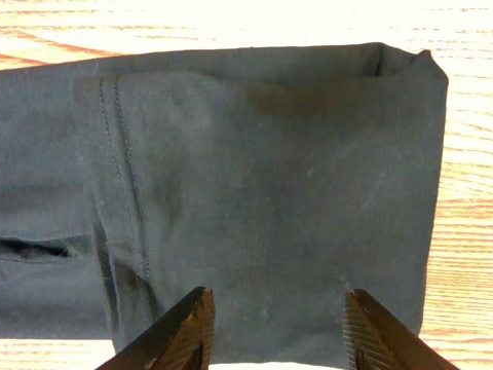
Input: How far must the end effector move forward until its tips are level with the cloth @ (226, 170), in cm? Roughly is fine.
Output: 11 cm.
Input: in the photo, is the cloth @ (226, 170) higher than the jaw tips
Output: Yes.
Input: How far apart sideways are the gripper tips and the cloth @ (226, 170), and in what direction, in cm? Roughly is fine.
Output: Left 3 cm.
